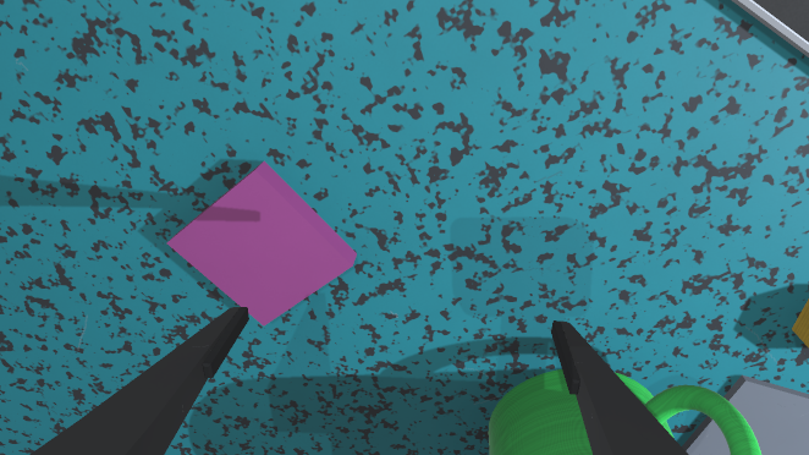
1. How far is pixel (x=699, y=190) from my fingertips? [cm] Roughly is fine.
Roughly 13 cm
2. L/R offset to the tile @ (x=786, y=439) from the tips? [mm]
Right by 189 mm
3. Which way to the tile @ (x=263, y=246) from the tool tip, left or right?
Left
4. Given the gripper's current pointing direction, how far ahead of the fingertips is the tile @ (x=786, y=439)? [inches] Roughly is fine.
Roughly 3 in
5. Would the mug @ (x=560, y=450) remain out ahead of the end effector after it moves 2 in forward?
No
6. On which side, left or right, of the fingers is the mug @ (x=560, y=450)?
Right
